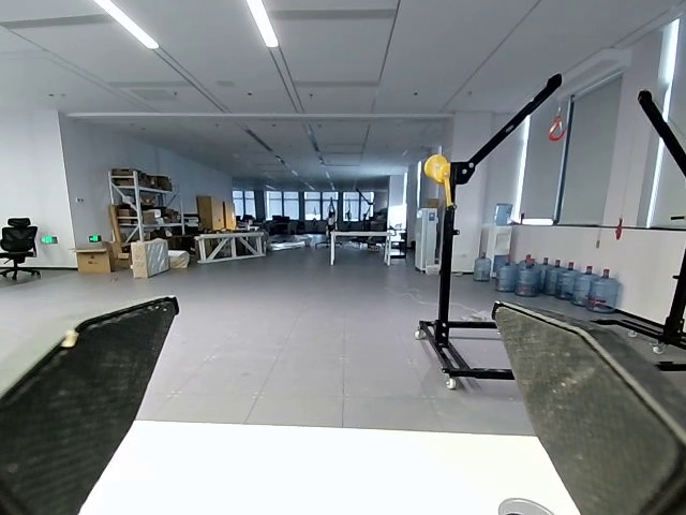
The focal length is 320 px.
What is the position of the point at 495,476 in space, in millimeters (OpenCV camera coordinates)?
(173, 220, 368)

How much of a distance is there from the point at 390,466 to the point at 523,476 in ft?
0.49

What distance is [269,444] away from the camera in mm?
416

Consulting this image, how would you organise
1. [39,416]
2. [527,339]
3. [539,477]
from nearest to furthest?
[39,416]
[527,339]
[539,477]

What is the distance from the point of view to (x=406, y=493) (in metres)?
0.35

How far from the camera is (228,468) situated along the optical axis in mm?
377

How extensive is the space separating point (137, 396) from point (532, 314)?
97 mm

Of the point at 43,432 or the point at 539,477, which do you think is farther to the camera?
the point at 539,477

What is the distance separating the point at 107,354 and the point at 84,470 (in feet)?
0.07

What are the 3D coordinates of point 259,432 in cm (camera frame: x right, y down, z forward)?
(-11.1, 20.3, 43.7)

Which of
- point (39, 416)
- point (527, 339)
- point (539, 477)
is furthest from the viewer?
point (539, 477)

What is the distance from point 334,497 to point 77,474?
0.34 metres

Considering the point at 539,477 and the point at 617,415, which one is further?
the point at 539,477

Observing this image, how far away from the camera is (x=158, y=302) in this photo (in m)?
0.09

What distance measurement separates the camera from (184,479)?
360 mm

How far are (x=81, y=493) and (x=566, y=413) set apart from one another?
9.4 cm

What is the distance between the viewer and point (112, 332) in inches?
2.73

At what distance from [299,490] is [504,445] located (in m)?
0.26

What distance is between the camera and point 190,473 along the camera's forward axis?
1.211 feet

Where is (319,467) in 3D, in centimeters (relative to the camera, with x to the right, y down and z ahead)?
(-2.6, 21.7, 38.1)

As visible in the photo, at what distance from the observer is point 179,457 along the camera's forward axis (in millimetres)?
393

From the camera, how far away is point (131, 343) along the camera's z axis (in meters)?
0.08
